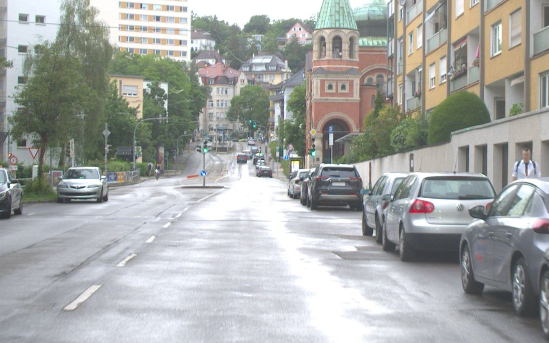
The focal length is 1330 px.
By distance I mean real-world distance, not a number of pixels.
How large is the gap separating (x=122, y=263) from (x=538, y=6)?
108 ft

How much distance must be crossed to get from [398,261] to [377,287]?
13.7ft

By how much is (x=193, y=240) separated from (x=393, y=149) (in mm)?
46290

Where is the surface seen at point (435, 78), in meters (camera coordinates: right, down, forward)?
(9.23, -5.30, 76.40)

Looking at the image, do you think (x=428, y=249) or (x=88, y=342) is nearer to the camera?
(x=88, y=342)

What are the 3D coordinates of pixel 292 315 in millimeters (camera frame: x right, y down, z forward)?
(171, 1389, 12941)

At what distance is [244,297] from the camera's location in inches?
570

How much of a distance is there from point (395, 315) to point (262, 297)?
1.94 meters

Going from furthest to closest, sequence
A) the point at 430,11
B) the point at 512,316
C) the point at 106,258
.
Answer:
1. the point at 430,11
2. the point at 106,258
3. the point at 512,316

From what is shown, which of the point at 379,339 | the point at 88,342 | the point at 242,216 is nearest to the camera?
the point at 88,342

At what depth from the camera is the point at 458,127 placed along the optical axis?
172 feet

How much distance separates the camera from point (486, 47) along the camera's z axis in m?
62.7

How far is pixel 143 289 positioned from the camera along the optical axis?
1514 cm

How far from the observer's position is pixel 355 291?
15.7 metres

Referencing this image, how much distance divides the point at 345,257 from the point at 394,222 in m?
3.76

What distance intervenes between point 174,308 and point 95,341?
2557 millimetres

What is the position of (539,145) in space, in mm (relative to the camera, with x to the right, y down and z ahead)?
(5895, -567, 29615)

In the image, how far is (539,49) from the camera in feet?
160

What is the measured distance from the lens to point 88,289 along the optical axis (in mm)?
14852

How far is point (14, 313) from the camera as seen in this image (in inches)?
506

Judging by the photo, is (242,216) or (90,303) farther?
(242,216)

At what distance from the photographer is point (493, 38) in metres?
58.1

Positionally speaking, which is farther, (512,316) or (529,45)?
(529,45)
